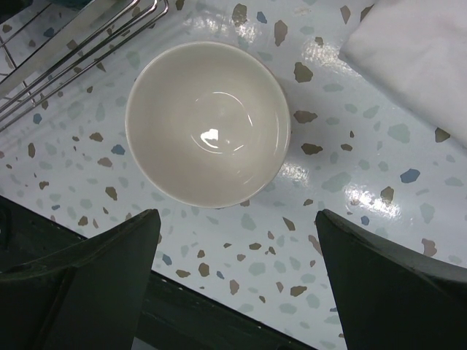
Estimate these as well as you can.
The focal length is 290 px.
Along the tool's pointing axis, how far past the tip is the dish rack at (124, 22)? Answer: 23 cm more.
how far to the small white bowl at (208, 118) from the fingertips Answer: The small white bowl at (208, 118) is 13 cm away.
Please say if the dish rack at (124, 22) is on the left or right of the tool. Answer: My answer: left.
